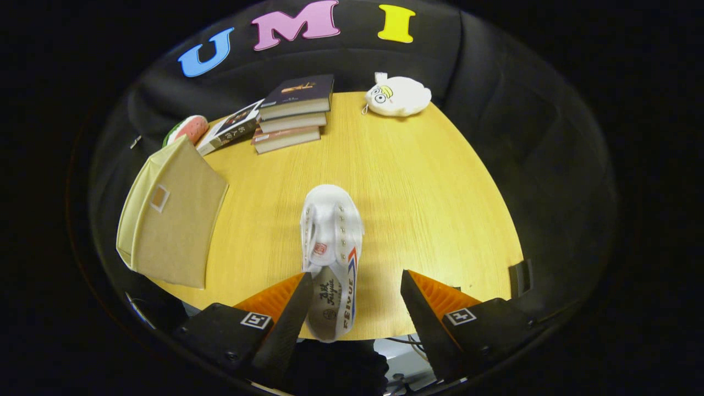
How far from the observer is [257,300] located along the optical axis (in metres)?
0.089

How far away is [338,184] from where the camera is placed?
12.95 inches

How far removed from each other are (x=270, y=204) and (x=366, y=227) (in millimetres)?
183

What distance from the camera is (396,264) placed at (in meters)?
0.246

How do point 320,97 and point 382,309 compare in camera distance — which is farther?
point 320,97

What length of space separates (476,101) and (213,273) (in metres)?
1.180

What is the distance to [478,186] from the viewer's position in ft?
1.048

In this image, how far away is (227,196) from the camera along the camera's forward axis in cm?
32.2

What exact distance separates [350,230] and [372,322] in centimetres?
15.3

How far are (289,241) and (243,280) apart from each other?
11.6 centimetres

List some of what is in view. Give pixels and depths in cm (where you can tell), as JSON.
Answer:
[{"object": "white shoe", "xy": [332, 259], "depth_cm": 18.7}, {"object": "storage box", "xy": [171, 220]}]

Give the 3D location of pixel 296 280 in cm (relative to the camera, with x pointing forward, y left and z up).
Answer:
(12.9, 5.0, -7.0)

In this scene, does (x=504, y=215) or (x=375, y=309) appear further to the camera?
(x=504, y=215)

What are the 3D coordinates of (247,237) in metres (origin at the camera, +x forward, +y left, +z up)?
(0.272, 0.193, -0.065)

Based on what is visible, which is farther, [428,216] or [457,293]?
[428,216]

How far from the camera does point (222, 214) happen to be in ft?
0.970

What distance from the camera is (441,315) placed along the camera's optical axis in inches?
2.85

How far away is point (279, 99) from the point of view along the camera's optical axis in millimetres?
317
